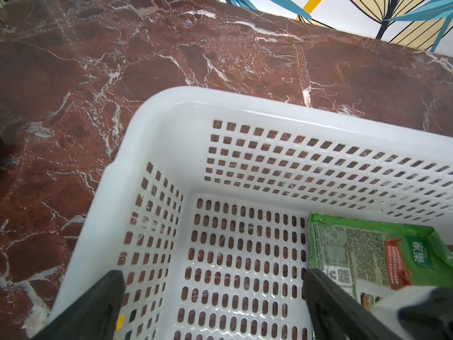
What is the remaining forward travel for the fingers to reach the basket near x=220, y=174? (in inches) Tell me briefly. To be level with the basket near x=220, y=174, the gripper must still advance 3.8 in.
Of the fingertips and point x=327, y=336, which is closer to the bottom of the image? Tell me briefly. Point x=327, y=336 is nearer the bottom of the image than the fingertips.
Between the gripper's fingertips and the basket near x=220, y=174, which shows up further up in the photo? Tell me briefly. The basket near x=220, y=174 is further up in the photo.
